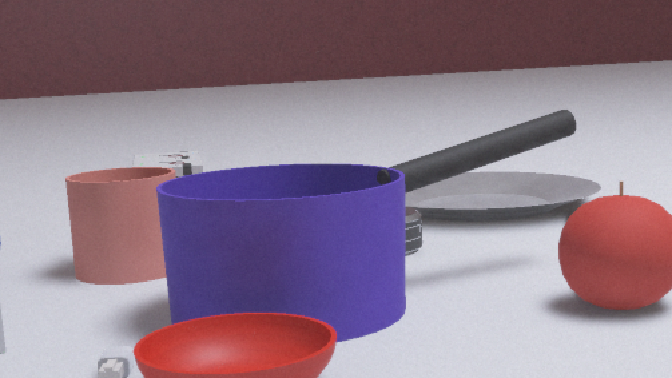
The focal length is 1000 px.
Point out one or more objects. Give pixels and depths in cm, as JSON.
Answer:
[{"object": "plug", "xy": [115, 363], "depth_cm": 57.4}, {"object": "bowl", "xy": [235, 353], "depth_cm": 58.5}, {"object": "pot", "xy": [311, 237], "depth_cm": 61.3}]

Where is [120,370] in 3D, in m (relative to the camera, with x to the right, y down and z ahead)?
(-0.123, 0.104, 0.571)

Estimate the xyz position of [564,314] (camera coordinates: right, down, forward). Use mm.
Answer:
(154, 85, 666)

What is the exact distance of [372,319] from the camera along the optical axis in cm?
64.3

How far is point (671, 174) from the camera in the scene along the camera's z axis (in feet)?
4.13

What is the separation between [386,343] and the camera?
2.039ft

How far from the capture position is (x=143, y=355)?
0.54 meters

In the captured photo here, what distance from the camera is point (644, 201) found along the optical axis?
0.66 meters

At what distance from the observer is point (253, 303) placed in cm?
61.9

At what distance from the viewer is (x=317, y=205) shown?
610 mm

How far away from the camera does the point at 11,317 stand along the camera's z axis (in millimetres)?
729
